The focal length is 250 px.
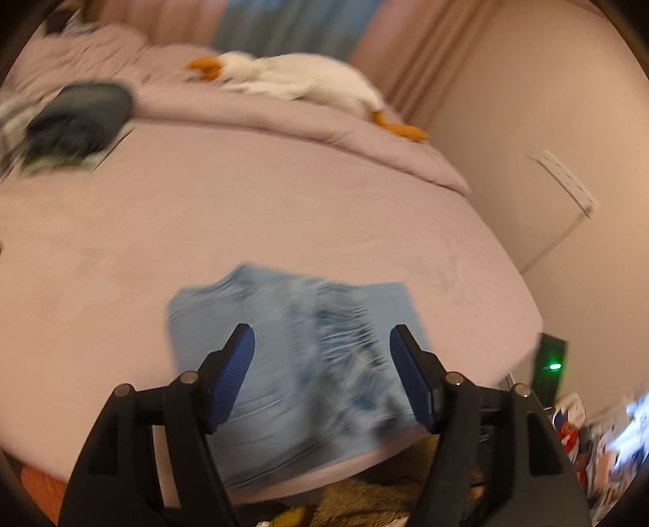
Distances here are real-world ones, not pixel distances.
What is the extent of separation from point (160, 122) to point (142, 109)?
0.207 feet

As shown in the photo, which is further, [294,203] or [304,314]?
[294,203]

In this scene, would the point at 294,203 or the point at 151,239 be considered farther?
the point at 294,203

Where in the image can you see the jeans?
(300, 356)

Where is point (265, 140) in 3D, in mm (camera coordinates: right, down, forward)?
(-146, -297, 530)

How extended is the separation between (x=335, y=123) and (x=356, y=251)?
17.56 inches

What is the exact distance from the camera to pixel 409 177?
2.493 ft

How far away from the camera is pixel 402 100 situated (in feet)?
4.33

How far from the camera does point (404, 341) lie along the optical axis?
0.317 ft

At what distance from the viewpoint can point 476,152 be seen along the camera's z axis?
3.905 feet

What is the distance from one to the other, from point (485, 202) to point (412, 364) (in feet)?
4.71

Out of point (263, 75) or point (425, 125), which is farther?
point (425, 125)

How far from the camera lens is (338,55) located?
103.5 centimetres

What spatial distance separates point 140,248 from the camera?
23.3 centimetres

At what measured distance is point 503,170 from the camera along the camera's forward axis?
1.04 metres

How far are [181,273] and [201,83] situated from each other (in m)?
0.65

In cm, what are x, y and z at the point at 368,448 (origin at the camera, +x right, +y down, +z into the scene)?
(4.2, 18.2, 19.5)

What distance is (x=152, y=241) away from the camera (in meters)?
0.25
